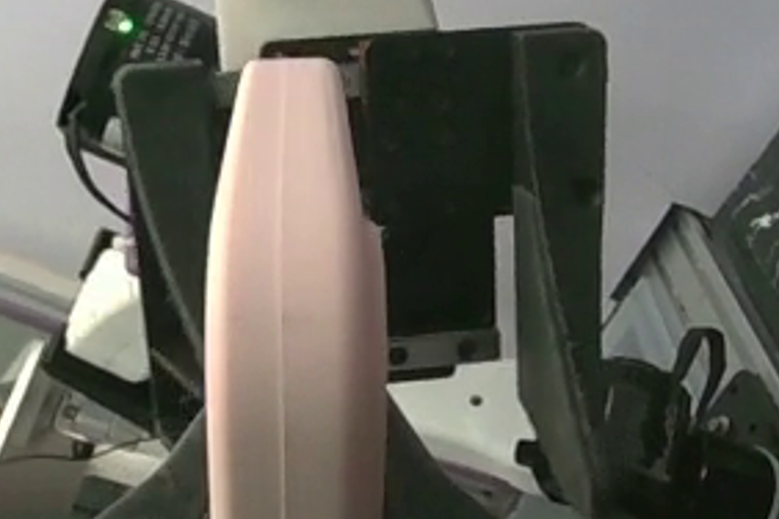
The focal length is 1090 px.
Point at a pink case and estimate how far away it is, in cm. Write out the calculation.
Position in the image: (294, 288)
Endpoints: (211, 485), (382, 485)
Span in the image = 382 - 211 = 171 px
Physical span ~ 1.3 cm
Depth = focal length * physical span / span in the image = 1090 * 1.3 / 171 = 8.3 cm
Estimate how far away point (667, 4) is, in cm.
76.9
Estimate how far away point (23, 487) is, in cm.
106.8
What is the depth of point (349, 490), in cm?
8.1
